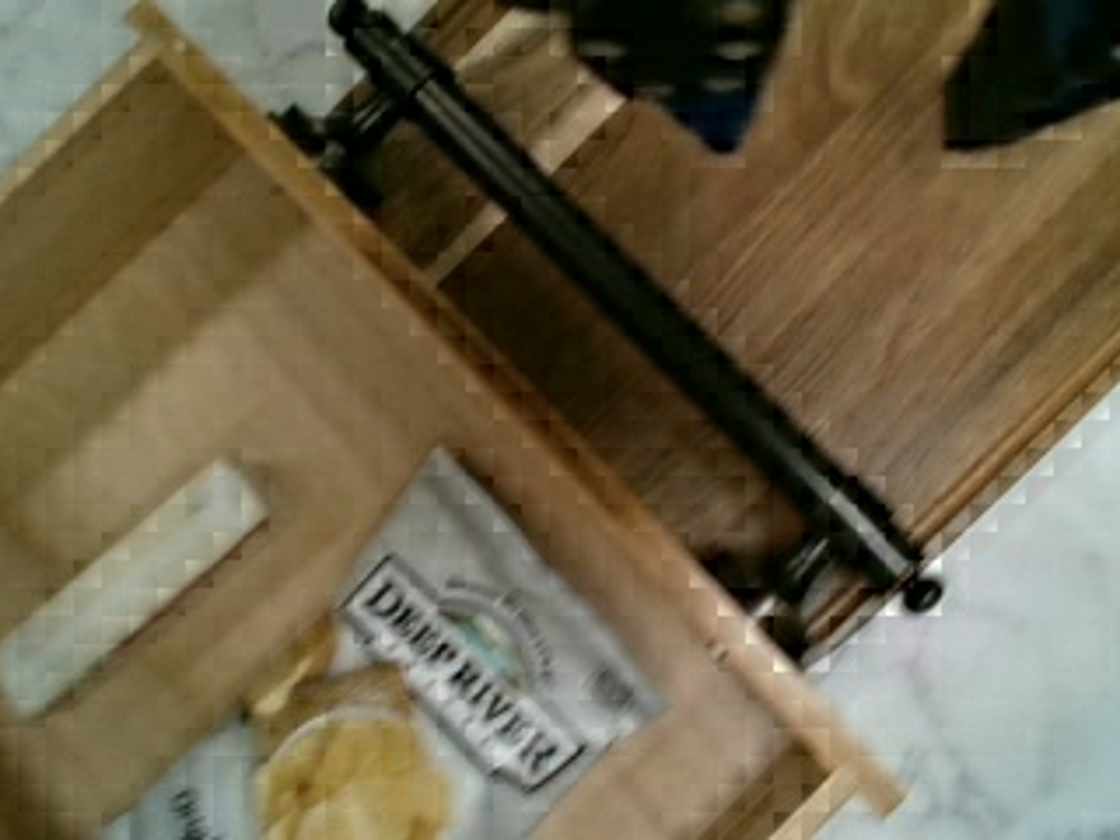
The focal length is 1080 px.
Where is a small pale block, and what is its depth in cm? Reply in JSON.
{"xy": [124, 586], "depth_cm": 39.9}
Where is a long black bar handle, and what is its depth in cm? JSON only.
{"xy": [631, 306], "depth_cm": 37.6}
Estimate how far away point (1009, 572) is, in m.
0.436
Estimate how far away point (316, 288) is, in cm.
44.3
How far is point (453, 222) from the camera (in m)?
0.454
